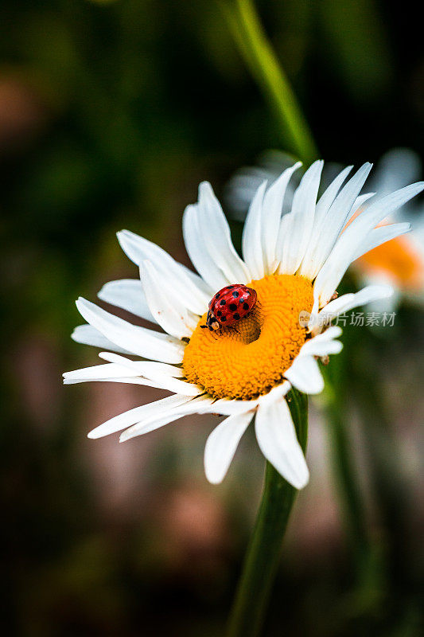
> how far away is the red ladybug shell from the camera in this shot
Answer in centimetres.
10
